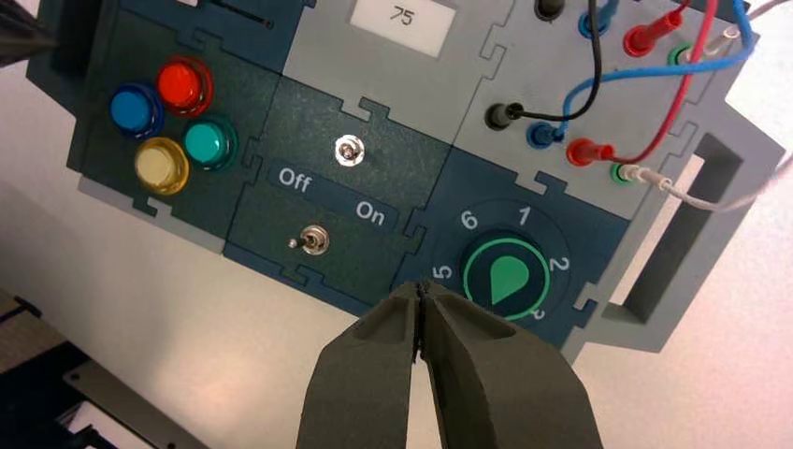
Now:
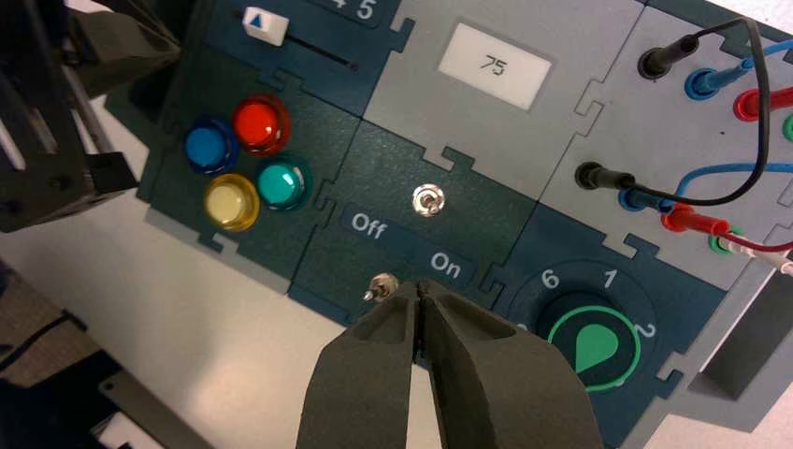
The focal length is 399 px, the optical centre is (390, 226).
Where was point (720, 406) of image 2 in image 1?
[631, 330]
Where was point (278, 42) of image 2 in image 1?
[194, 2]
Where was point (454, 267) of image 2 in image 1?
[379, 215]
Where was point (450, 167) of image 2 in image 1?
[367, 117]
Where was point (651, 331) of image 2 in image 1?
[565, 264]
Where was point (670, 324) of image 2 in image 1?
[582, 256]
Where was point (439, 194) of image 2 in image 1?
[358, 144]
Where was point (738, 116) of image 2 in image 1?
[627, 52]
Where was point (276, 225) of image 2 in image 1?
[206, 185]
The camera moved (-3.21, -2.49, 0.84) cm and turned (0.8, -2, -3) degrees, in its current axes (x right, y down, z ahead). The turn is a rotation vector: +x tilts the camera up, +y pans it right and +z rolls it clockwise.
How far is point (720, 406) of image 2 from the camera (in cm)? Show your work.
Same point in image 1: (631, 330)
Lens distortion: small
With the camera's turn undone = (631, 330) rotated by (-0.8, 2, 3) degrees = (645, 352)
Parallax in x = 645 - 720 = -75 px
Pixels from centre = 645 - 390 = 255 px
Depth = (focal length · move right - pixels from centre · move ahead) / parallax = (399 · (-3.21) - 255 · 0.84) / (-75) = (-1280.79 - 214.2) / (-75) = -1494.99 / (-75) = 19.9 cm
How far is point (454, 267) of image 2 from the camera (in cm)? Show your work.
Same point in image 1: (379, 215)
Lens distortion: small
With the camera's turn undone = (379, 215) rotated by (-0.8, 2, 3) degrees = (393, 220)
Parallax in x = 393 - 454 = -61 px
Pixels from centre = 393 - 390 = 3 px
Depth = (focal length · move right - pixels from centre · move ahead) / parallax = (399 · (-3.21) - 3 · 0.84) / (-61) = (-1280.79 - 2.52) / (-61) = -1283.31 / (-61) = 21.0 cm
